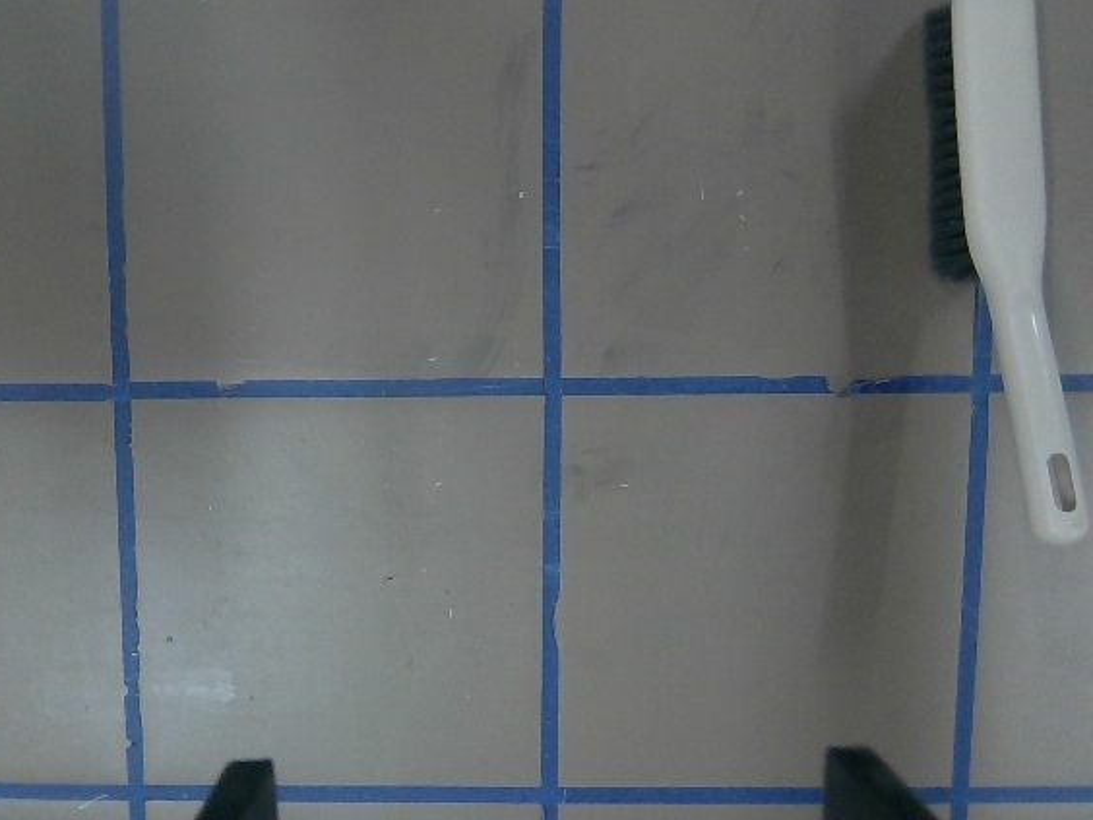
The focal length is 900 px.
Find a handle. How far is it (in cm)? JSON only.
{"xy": [1022, 330], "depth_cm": 43.4}
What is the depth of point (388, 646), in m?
0.520
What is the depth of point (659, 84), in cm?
48.8
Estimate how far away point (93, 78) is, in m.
0.495
